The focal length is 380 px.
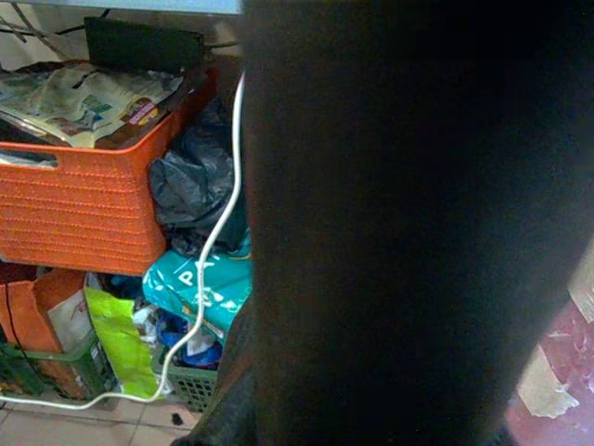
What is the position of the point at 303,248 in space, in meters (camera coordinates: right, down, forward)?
(0.001, 0.005, 0.059)

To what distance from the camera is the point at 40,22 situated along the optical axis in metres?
0.705

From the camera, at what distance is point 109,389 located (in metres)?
0.785

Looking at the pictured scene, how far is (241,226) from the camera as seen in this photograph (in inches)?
20.28

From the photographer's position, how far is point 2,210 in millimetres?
471

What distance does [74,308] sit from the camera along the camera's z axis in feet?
2.197

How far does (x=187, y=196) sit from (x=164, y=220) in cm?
5.2

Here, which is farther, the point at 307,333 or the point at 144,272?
the point at 144,272

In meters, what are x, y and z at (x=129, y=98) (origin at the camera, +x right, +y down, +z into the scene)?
(-0.235, -0.170, 0.522)

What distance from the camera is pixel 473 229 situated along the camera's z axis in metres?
0.053

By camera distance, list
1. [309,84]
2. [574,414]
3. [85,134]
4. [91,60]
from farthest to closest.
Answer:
[91,60]
[85,134]
[574,414]
[309,84]

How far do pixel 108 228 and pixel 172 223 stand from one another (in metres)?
0.080

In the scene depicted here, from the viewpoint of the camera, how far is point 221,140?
0.491m

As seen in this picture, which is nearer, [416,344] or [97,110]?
[416,344]

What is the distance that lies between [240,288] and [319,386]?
431 mm

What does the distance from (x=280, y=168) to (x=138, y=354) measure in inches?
30.26

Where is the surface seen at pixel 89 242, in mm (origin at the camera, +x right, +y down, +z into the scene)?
(-277, 31, 496)

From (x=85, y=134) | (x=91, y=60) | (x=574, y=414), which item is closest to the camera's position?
(x=574, y=414)

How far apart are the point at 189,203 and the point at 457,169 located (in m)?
0.433

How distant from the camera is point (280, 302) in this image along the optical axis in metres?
0.064

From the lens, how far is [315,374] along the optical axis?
0.066 metres

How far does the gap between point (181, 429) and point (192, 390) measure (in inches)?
8.03
